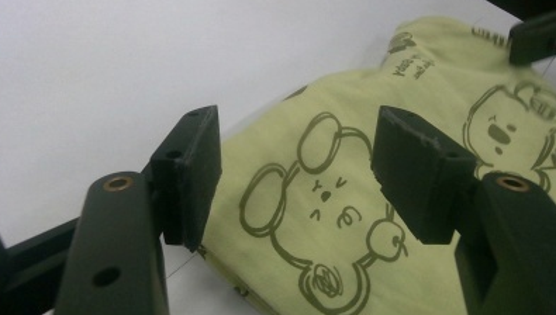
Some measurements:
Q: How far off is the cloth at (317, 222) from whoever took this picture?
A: 14.7 cm
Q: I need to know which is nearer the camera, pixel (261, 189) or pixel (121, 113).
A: pixel (261, 189)
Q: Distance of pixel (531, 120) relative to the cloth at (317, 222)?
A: 16.8 cm
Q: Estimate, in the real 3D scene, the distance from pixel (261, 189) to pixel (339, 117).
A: 6.1 cm
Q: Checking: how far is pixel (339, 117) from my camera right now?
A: 16.9 cm
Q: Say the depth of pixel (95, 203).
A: 6.8 cm
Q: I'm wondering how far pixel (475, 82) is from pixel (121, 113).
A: 22.9 cm
